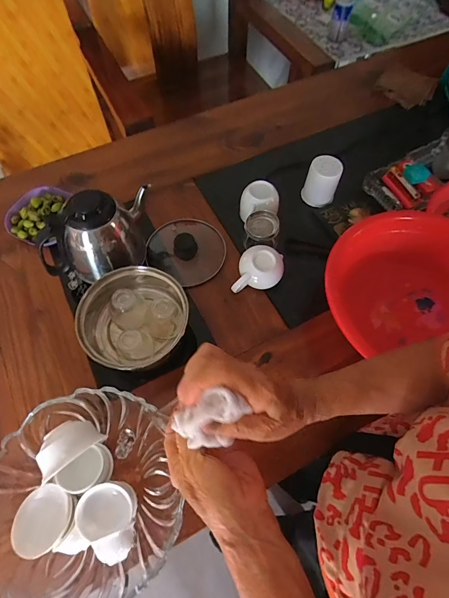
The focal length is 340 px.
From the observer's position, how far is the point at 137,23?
4.043 ft

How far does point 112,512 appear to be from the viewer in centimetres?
41.2

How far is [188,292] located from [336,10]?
44.57 inches

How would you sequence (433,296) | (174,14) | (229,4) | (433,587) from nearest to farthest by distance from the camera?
(433,587)
(433,296)
(174,14)
(229,4)

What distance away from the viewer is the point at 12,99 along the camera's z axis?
1.30 meters

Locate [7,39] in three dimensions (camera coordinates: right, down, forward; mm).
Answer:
(-765, -917, 1185)

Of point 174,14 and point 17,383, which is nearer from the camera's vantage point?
point 17,383

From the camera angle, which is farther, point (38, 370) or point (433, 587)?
point (38, 370)

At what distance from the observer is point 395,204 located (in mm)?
680

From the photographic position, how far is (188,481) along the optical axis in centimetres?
28.1

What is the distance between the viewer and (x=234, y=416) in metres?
0.26

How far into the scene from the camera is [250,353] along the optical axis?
21.90 inches

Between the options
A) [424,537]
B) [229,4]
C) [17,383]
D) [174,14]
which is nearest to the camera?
[424,537]

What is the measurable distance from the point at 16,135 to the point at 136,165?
41.20 inches

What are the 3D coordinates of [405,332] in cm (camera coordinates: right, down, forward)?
(30.6, 5.6, 56.7)

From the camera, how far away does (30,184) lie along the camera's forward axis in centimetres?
74.1

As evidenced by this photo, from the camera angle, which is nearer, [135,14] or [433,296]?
[433,296]

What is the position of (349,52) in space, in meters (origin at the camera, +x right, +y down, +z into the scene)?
(0.434, -0.860, 1.172)

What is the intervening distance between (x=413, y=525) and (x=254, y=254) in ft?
1.35

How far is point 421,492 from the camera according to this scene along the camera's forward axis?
0.888 ft

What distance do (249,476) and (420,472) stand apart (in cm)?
14.1

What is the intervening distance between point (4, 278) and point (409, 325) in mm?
726

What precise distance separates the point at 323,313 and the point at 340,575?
0.35 m
